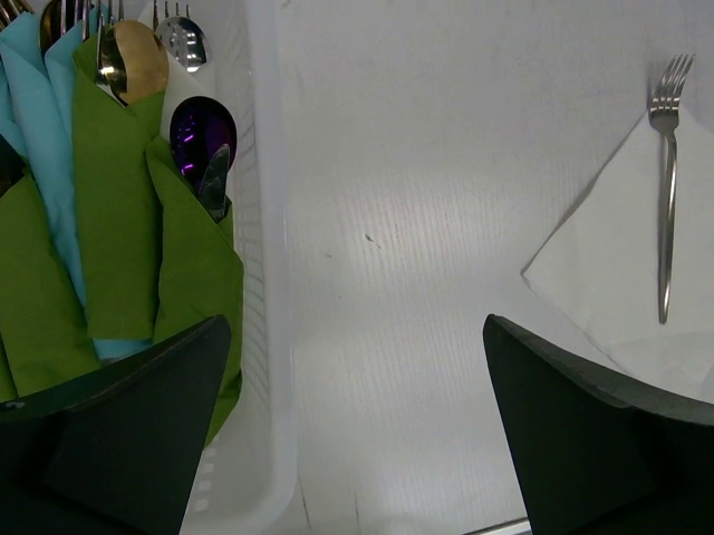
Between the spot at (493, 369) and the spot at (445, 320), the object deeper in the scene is the spot at (445, 320).
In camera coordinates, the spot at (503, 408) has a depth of 5 inches.
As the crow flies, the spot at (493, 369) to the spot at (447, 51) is 11 inches.
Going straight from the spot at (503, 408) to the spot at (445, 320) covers 9 inches.
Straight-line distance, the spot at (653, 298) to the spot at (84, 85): 18 inches.
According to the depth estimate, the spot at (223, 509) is 9 inches from the camera.
